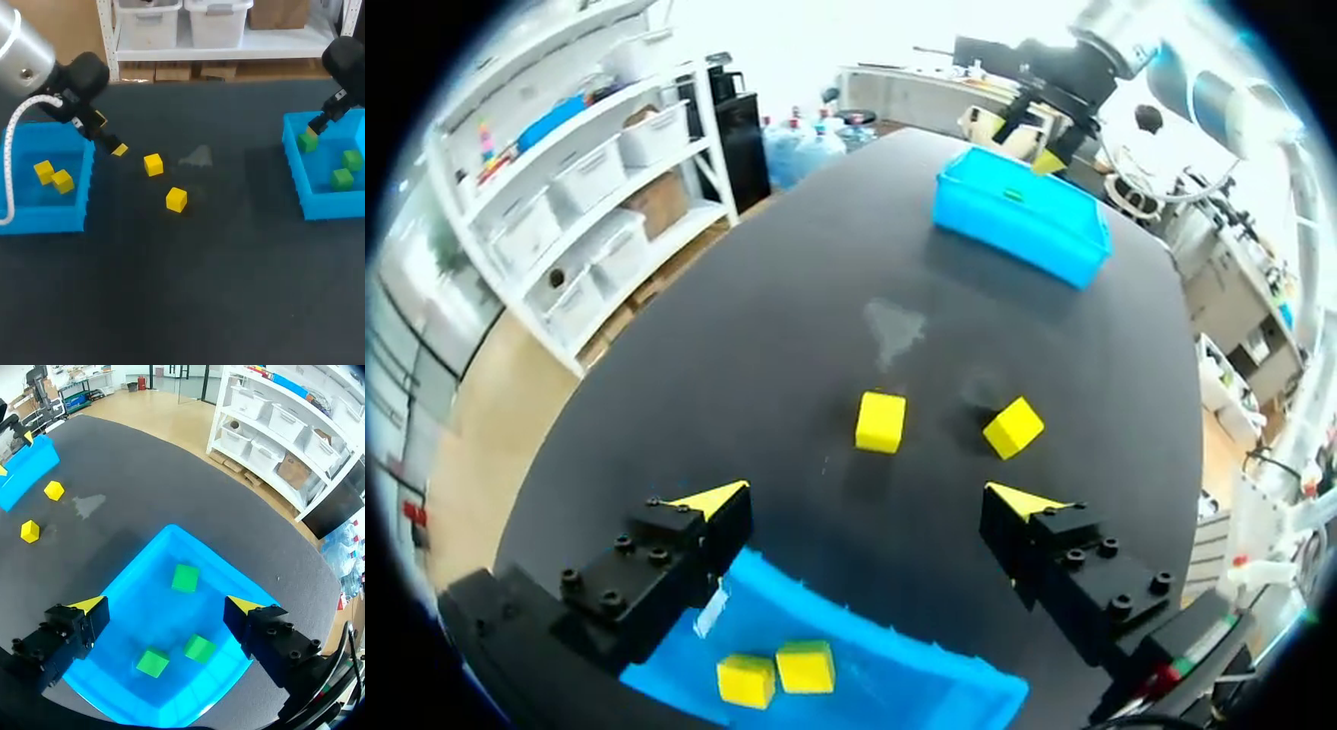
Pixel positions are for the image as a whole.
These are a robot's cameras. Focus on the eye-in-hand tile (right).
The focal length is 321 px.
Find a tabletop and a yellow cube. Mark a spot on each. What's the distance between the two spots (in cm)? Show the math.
Tabletop: at (790, 291), depth ≈ 30.9 cm
Yellow cube: at (881, 420), depth ≈ 21.3 cm
Gap across the image ≈ 14.2 cm
Depth gap = 30.9 - 21.3 = 9.6 cm
Total distance = √(gap across the image² + depth gap²) = √(14.2² + 9.6²) = 17.1 cm
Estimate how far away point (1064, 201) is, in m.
0.368
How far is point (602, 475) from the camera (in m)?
0.200
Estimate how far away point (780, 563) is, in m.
0.186
